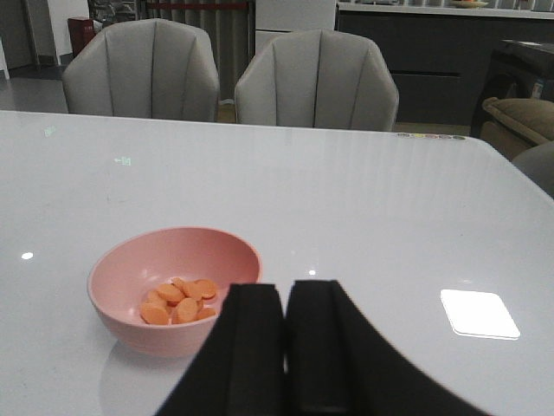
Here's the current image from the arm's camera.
[request] How far does pixel column 202, row 378 lie from the point of view of this shot in inches? Tell me briefly.
[reply] 3.1 inches, roughly.
[request] What's the spatial distance between pixel column 85, row 99 and pixel column 64, row 190 in inches? Tell me briefly.
[reply] Looks like 32.4 inches.
[request] Less than 8 inches between the lens and pixel column 80, row 235?
[reply] no
[request] What's the depth to pixel column 85, row 99 in inches? Answer in a sentence.
[reply] Pixel column 85, row 99 sits about 51.8 inches away.
[request] Pixel column 274, row 91 — depth in inches? Tell me briefly.
[reply] Roughly 51.6 inches from the viewpoint.
[request] Depth estimate for pixel column 301, row 254, please. In inches, please. Tell me briefly.
[reply] Close to 18.8 inches.
[request] What's nearer the camera in this picture, pixel column 64, row 190 or pixel column 178, row 228? Answer in a sentence.
[reply] Pixel column 178, row 228 is the nearer one.
